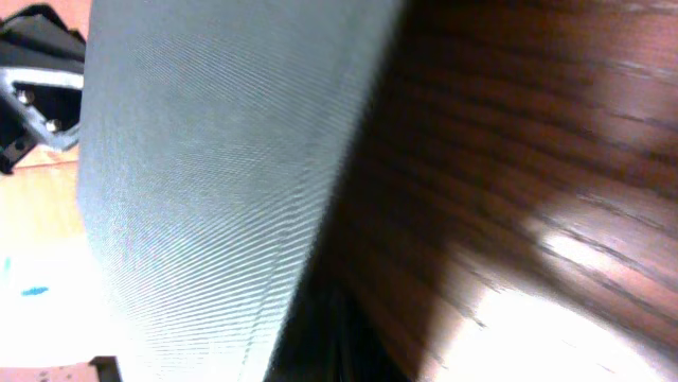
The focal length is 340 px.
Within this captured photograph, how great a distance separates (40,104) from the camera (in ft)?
0.670

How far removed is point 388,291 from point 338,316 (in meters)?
0.053

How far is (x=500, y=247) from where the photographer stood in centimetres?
8.3

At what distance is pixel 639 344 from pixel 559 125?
0.044 metres

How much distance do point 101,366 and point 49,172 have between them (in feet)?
1.816

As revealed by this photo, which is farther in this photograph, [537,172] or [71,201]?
[71,201]

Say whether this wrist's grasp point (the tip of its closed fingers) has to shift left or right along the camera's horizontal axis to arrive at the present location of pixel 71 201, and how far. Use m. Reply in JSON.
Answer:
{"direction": "left", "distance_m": 0.673}

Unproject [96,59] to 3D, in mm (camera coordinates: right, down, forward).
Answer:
(-116, -63, 166)

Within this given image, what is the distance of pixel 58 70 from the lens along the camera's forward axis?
0.190m

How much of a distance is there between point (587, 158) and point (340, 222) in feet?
0.281

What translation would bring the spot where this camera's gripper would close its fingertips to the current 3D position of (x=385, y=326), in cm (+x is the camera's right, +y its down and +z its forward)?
(1.9, 1.7, 3.5)

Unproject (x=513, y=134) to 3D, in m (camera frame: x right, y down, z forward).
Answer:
(0.038, -0.012, 0.073)

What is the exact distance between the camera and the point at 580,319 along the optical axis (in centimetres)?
7.2

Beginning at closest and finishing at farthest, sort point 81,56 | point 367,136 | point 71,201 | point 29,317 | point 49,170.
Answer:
1. point 367,136
2. point 81,56
3. point 49,170
4. point 71,201
5. point 29,317

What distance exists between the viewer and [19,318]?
3.036ft

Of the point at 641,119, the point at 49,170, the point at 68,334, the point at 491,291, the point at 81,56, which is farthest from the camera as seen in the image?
the point at 68,334

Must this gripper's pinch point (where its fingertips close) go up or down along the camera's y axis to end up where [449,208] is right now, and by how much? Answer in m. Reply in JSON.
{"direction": "up", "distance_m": 0.030}

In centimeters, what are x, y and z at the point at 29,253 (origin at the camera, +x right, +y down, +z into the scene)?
(-79.2, 16.5, 87.9)

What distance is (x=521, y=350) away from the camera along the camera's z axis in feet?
0.281

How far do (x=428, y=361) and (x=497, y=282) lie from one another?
0.046m

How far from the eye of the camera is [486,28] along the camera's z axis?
71 millimetres

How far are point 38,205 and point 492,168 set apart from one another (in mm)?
1073

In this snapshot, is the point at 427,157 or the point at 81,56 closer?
the point at 427,157

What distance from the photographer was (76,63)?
0.198m

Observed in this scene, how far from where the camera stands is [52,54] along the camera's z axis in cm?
19.8

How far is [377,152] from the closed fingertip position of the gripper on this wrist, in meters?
0.050

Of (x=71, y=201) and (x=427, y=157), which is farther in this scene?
(x=71, y=201)
